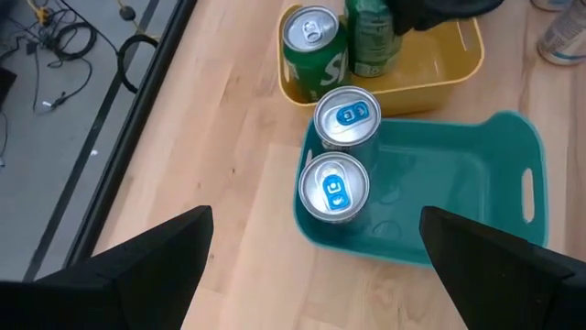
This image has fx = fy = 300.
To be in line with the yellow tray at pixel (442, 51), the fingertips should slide 17 centimeters to the right.
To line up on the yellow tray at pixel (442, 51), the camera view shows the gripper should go up.
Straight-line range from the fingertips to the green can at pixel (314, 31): 23 centimeters.
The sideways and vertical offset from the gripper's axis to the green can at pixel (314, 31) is 1 centimeter to the right and 8 centimeters up.
